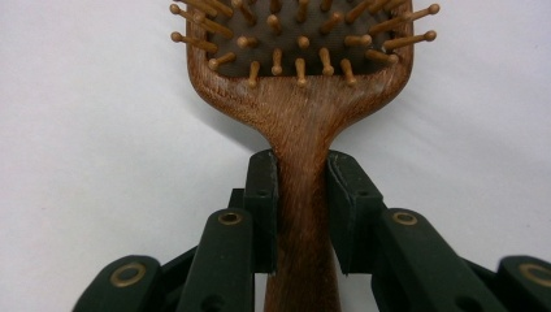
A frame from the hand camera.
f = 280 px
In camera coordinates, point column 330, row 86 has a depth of 8.5 centimetres.
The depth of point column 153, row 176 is 11.4 centimetres.
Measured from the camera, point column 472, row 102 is 12.1 centimetres away.
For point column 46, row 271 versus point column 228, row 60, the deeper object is point column 46, row 271.
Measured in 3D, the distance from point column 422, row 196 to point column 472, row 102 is 4.8 centimetres.
